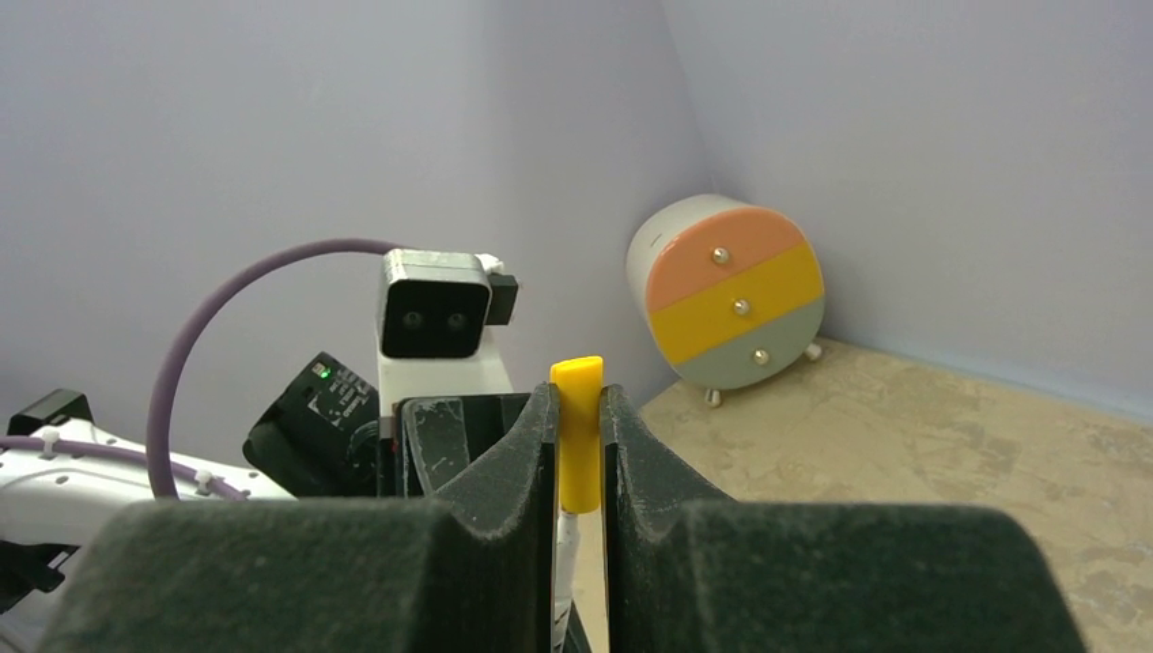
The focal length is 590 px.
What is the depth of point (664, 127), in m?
0.869
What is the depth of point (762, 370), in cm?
78.7
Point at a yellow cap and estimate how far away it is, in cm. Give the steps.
Location: (578, 374)
Edge pixels: (576, 359), (576, 513)
Apparent size = 513 - 359 = 154 px
True size ~ 3.8 cm
Depth = focal length * true size / apparent size = 590 * 3.8 / 154 = 14.6 cm
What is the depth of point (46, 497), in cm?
32.9
